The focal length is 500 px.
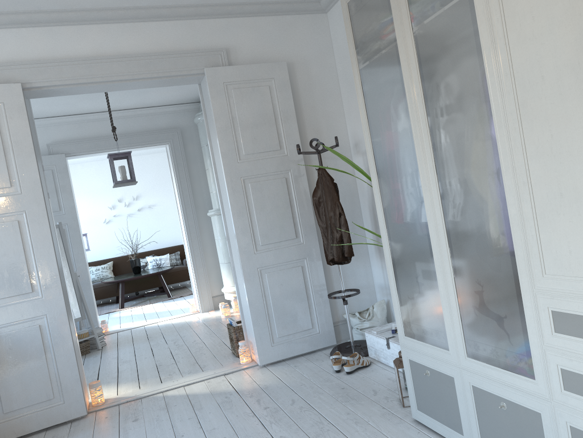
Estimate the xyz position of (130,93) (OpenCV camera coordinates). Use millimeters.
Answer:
(-1863, -1555, 5848)

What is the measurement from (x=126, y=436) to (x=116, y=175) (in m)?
2.70

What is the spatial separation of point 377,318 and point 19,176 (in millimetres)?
2827

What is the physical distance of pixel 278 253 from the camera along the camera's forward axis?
400cm

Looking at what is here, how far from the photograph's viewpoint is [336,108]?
4.28 meters

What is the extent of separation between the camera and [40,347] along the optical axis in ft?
11.2

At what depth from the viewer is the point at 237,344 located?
14.3 ft

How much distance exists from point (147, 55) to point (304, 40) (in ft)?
4.24

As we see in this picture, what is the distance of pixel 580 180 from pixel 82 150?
6.10 meters

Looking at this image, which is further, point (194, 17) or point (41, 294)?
point (194, 17)

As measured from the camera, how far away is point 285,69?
405 cm

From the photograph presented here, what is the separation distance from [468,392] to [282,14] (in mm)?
3262

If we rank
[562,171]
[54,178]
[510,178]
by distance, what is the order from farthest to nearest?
1. [54,178]
2. [510,178]
3. [562,171]

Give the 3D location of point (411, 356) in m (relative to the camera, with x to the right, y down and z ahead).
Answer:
(0.59, 0.64, 2.50)

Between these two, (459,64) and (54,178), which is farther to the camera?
(54,178)

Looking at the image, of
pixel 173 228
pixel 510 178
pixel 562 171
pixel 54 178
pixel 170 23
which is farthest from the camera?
pixel 173 228

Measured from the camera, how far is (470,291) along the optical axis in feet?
13.3

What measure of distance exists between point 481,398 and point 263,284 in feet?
7.13

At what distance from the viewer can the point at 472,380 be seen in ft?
6.80

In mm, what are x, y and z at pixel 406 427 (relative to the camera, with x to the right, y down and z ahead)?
(579, 999, 2536)

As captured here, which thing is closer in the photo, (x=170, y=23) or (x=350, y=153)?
(x=170, y=23)

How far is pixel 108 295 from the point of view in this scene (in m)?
9.31

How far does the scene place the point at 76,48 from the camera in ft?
11.9
